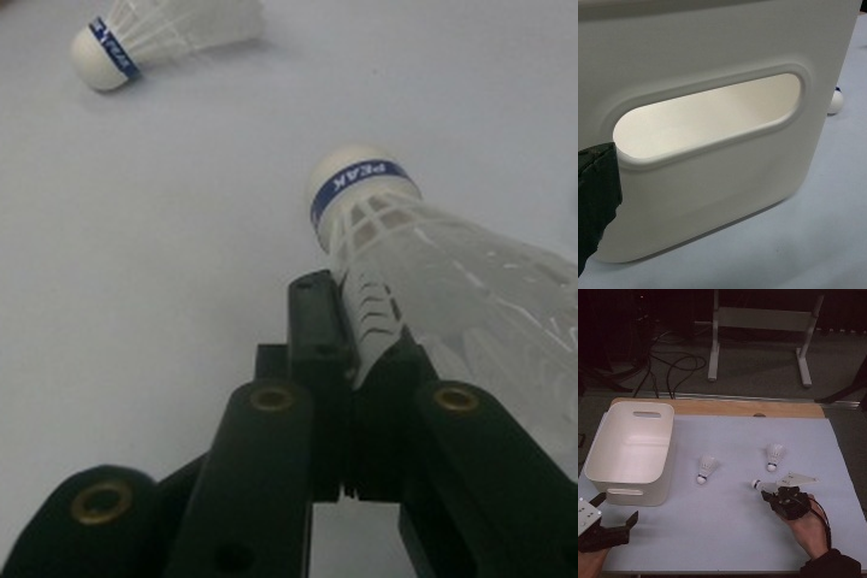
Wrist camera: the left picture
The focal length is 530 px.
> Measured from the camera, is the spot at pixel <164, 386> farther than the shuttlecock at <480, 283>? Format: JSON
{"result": true}
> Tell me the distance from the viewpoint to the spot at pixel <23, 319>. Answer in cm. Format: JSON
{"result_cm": 17.9}
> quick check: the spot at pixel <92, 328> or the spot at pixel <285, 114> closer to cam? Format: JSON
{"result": "spot at pixel <92, 328>"}
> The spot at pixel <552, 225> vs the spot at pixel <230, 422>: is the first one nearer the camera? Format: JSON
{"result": false}
